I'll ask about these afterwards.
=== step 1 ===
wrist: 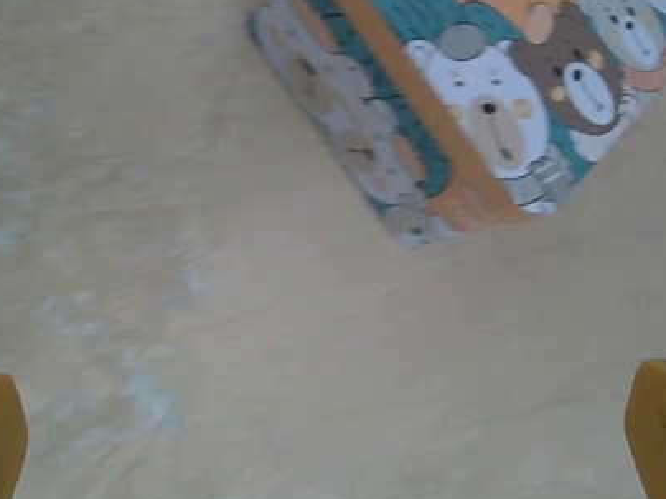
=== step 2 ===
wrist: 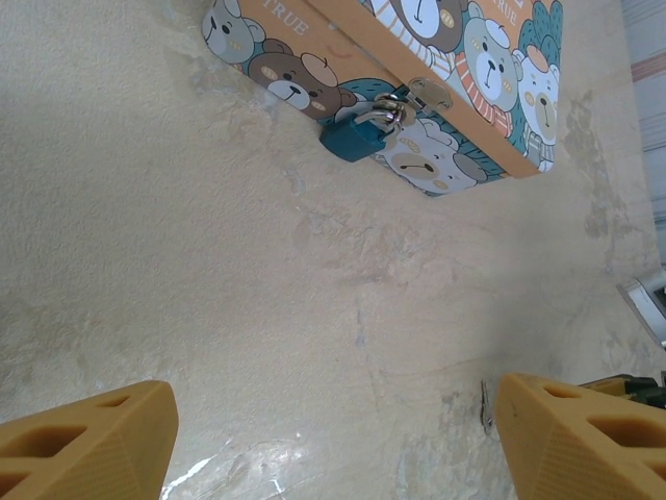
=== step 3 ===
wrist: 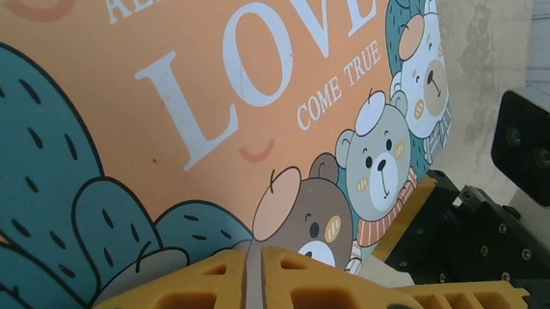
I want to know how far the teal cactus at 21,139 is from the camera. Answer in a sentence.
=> Measured from the camera, the teal cactus at 21,139 is 6.1 centimeters away.
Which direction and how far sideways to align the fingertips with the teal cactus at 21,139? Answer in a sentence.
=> Taken left-right from the claw, the teal cactus at 21,139 is located 3.8 centimeters to the left.
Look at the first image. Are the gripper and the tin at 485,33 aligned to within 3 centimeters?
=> no
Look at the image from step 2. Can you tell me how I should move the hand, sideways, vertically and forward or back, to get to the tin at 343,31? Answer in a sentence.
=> Your fingertips get to the tin at 343,31 if you move the hand 0.2 centimeters to the right, 7.8 centimeters up and 10.6 centimeters forward.
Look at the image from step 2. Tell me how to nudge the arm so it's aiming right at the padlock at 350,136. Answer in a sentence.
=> Lining the jaws up with the padlock at 350,136 requires a translation of 0.7 centimeters to the right and 3.4 centimeters up.
